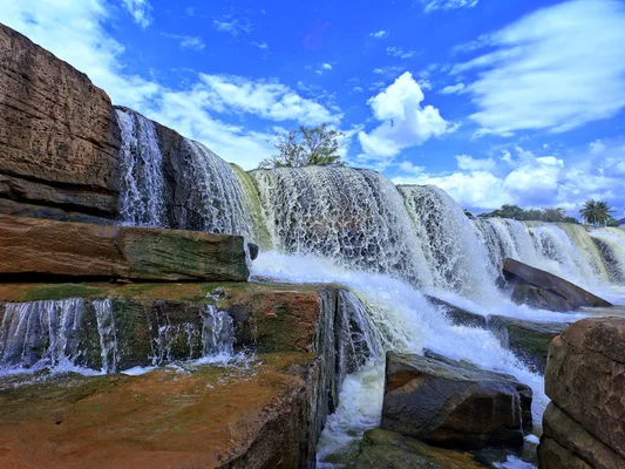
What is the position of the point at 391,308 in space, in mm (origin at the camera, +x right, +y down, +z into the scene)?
(1522, 1436, 6836)

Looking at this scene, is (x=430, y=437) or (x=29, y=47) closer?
(x=430, y=437)

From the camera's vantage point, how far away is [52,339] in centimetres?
382

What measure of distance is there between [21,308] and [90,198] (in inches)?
151

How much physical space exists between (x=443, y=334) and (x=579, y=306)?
8.19 m

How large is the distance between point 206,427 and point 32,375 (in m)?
2.31

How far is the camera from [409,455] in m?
3.56

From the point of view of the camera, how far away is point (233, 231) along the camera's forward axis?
1022 centimetres

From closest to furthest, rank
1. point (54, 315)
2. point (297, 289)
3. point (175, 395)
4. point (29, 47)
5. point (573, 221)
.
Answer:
point (175, 395), point (54, 315), point (297, 289), point (29, 47), point (573, 221)

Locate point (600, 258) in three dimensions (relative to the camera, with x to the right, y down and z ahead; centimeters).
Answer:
(1720, 143, 2092)

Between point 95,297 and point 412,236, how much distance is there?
11103 millimetres

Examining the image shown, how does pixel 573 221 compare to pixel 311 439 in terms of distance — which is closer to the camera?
pixel 311 439

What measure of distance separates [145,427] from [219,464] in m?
0.69

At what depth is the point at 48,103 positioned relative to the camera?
6415 mm

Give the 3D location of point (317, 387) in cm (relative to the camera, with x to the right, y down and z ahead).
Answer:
(5, 158, 368)

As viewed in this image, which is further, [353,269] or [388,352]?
[353,269]

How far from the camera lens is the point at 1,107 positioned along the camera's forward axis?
5.74m

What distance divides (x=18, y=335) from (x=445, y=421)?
4.62 metres

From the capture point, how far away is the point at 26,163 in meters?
6.07

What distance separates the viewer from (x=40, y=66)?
6338 millimetres

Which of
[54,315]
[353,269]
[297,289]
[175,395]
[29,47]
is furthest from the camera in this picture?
[353,269]

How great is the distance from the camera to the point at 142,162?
28.3 ft

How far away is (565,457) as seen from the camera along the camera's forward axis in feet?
8.98
